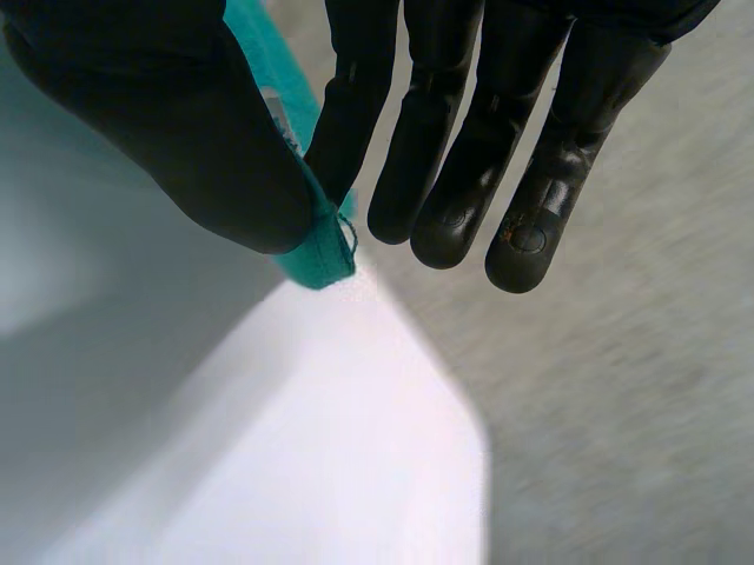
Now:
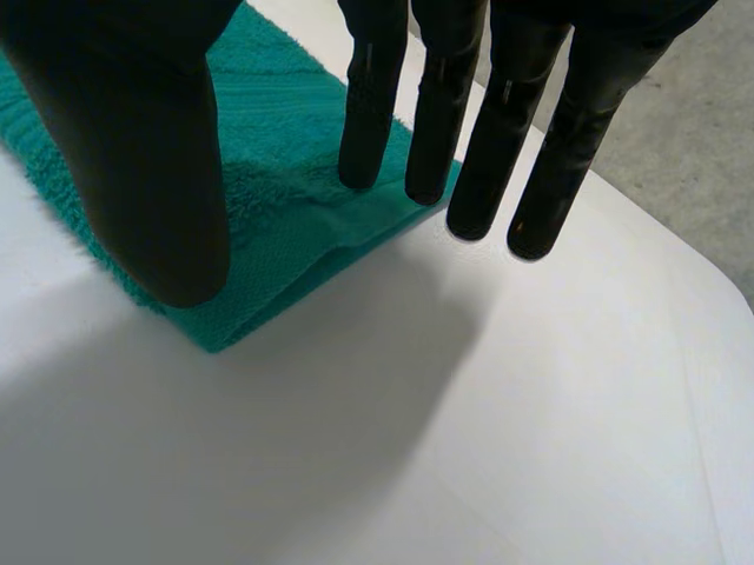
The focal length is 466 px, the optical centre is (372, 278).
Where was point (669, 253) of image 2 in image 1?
[437, 416]
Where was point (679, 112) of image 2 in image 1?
[477, 293]
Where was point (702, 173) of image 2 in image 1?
[483, 344]
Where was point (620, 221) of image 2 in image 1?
[404, 386]
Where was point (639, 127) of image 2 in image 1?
[447, 294]
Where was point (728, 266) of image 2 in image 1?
[485, 418]
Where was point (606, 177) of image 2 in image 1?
[414, 323]
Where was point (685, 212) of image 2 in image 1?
[465, 369]
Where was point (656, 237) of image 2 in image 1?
[433, 396]
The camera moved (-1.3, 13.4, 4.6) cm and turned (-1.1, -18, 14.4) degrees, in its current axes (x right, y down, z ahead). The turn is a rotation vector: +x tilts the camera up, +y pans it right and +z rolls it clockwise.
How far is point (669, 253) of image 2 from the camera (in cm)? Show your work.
Match in image 1: (437, 416)
Lens distortion: small
Without the rotation = (437, 416) rotated by (1.1, 18, -14.4) degrees = (633, 379)
Disparity in y = 379 - 253 = 126 px
Pixels from centre = 379 - 278 = 101 px
Depth = (focal length * move down - pixels from centre * move ahead) / disparity = (466 * 13.4 - 101 * 4.6) / 126 = (6244.4 - 464.6) / 126 = 5779.8 / 126 = 45.9 cm
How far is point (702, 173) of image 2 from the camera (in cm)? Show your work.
Match in image 1: (483, 344)
Lens distortion: small
Without the rotation = (483, 344) rotated by (1.1, 18, -14.4) degrees = (669, 290)
Disparity in y = 290 - 173 = 117 px
Pixels from centre = 290 - 278 = 12 px
Depth = (focal length * move down - pixels from centre * move ahead) / disparity = (466 * 13.4 - 12 * 4.6) / 117 = (6244.4 - 55.2) / 117 = 6189.2 / 117 = 52.9 cm
